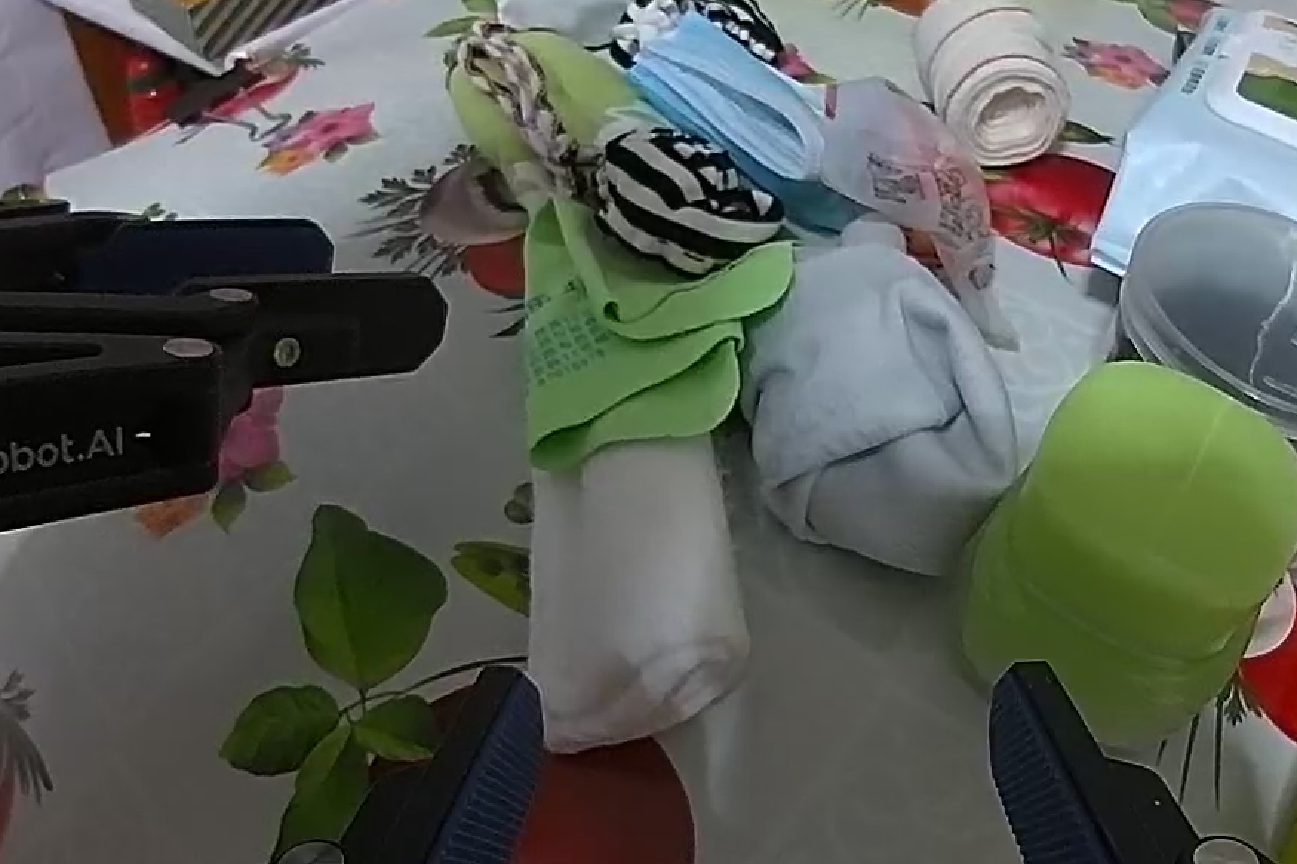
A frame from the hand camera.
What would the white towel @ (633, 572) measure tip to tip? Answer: 5.7 cm
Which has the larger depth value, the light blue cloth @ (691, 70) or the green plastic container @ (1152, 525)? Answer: The light blue cloth
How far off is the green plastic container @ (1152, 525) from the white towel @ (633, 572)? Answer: 9.0 cm
